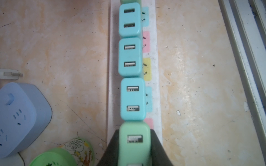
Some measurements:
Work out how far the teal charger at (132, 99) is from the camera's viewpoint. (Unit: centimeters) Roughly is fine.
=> About 9 centimeters
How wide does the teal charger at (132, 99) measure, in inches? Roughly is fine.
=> About 1 inch
